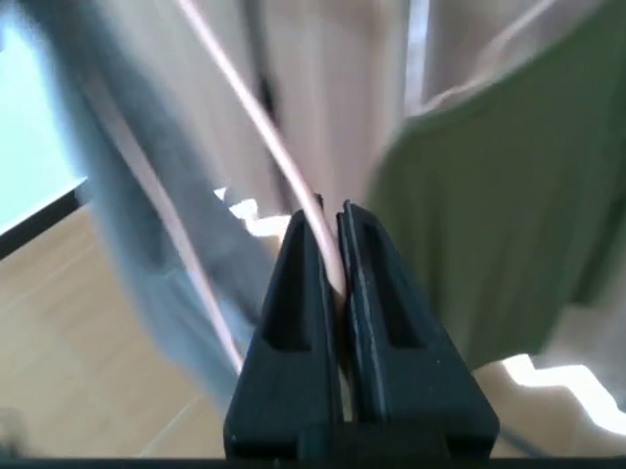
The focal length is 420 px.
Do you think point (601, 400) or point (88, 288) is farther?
point (88, 288)

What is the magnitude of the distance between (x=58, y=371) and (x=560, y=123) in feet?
4.89

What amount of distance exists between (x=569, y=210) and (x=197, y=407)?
1.07 metres

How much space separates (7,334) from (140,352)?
1.726 ft

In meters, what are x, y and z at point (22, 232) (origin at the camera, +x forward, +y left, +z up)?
(1.700, 1.207, 0.009)

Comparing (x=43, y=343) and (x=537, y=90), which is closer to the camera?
(x=537, y=90)

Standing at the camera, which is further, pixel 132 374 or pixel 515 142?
pixel 132 374

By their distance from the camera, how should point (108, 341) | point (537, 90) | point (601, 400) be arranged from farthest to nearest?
1. point (108, 341)
2. point (601, 400)
3. point (537, 90)

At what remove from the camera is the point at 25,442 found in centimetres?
116.4

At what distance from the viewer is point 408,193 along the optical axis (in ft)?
1.07

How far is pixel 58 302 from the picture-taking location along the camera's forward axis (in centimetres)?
148.4

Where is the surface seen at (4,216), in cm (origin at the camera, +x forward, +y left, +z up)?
(166.0, 125.5, 7.2)

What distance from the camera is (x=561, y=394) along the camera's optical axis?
1.00 m

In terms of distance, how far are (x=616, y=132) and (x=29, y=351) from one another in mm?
1646

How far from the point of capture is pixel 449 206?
0.36 meters

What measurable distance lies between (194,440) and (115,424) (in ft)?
0.82

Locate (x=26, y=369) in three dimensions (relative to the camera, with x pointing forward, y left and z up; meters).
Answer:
(1.325, 0.930, -0.438)

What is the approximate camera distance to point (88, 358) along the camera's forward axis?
132.5cm

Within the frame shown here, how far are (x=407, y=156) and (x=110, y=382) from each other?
4.215 feet

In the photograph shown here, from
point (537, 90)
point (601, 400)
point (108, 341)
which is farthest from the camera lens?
point (108, 341)

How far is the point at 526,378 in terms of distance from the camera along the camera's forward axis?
1035mm

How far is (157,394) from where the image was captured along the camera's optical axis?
122.4 centimetres

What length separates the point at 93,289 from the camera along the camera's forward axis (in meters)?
1.50
